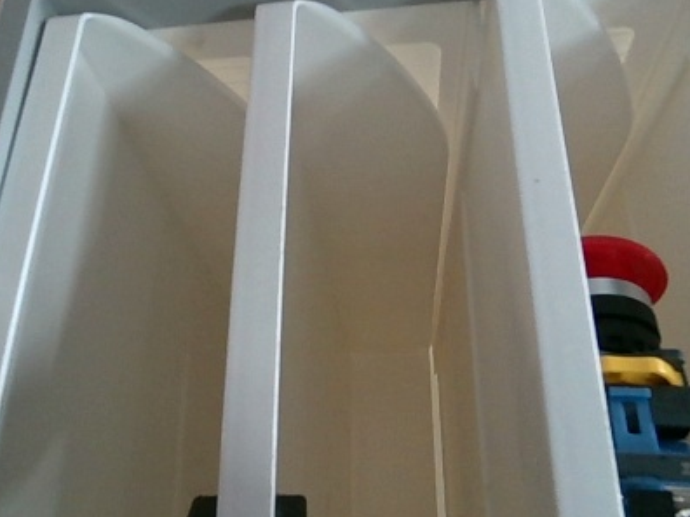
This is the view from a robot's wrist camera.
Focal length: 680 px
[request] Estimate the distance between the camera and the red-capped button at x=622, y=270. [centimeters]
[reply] 17.4 centimetres, roughly.
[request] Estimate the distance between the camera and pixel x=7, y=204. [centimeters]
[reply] 17.1 centimetres, roughly.
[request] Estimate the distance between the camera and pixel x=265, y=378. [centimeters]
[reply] 14.9 centimetres, roughly.
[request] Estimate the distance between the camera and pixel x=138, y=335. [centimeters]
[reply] 26.3 centimetres, roughly.
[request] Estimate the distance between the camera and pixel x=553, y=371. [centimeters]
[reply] 14.0 centimetres, roughly.
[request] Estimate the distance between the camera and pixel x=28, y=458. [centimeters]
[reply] 16.8 centimetres, roughly.
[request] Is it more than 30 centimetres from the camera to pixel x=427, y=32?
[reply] no
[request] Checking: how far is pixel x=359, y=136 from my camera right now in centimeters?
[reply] Pixel x=359, y=136 sits about 25.0 centimetres away.
